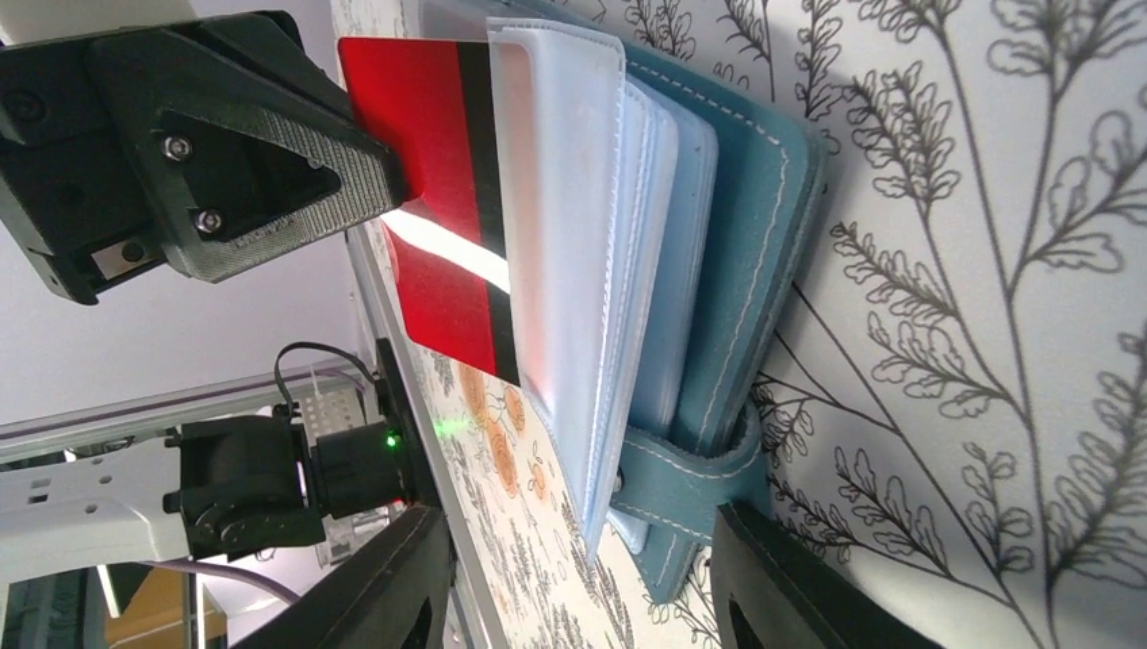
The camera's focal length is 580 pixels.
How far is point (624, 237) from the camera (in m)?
0.086
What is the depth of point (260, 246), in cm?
16.5
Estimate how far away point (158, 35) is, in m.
0.146
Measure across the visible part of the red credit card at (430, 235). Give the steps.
Actual size ≈ 8.0 cm
Edges: (413, 40), (441, 352)
Size in pixels = √((441 - 413)² + (352 - 40)²) = 313 px
